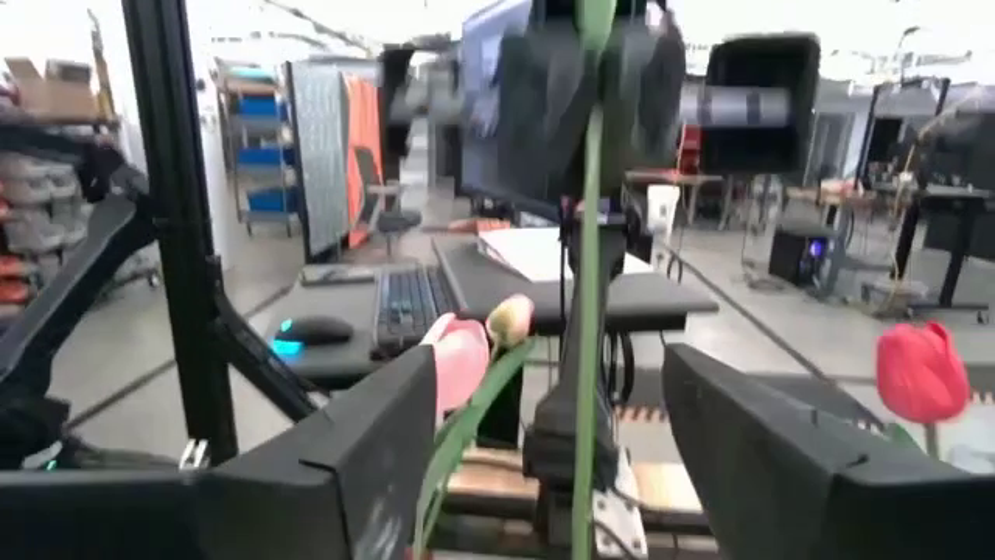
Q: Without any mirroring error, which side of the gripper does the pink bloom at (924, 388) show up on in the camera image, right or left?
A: right
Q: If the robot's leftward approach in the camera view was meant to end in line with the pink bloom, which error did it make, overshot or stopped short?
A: overshot
